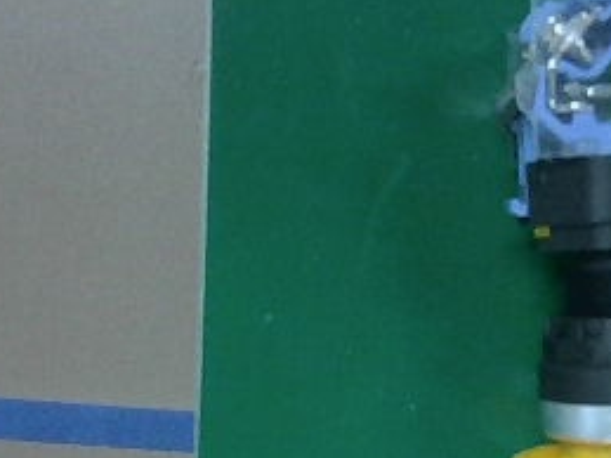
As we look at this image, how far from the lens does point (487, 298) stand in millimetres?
181

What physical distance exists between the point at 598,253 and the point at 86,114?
13.8 centimetres

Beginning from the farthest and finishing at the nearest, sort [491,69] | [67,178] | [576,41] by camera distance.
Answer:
[67,178]
[491,69]
[576,41]

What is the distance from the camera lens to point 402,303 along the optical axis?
0.597ft

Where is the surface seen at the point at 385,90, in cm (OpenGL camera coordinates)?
(1.3, 2.2, -18.1)

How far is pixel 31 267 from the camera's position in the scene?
0.26 meters

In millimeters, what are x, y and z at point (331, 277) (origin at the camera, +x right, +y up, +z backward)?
(4, -8, -183)

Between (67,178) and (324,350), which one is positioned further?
(67,178)

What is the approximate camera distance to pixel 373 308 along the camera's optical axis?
18.2cm

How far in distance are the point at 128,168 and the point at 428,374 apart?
4.05 inches

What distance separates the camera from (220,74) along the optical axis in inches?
7.18

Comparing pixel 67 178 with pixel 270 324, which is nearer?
pixel 270 324

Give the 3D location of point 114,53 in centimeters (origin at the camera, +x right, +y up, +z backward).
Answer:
(-4.2, 3.8, -25.6)

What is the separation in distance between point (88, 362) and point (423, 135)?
11.5 cm

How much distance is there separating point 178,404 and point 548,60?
13.5cm

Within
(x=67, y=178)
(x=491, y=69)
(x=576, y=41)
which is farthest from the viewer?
(x=67, y=178)

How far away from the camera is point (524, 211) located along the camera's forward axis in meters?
0.17

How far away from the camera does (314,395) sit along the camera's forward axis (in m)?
0.18

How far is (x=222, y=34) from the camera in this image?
18.2 centimetres

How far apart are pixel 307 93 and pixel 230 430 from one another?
0.06 m

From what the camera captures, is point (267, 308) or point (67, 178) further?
point (67, 178)

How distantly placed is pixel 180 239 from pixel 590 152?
121 mm

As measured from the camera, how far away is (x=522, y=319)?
0.592 ft
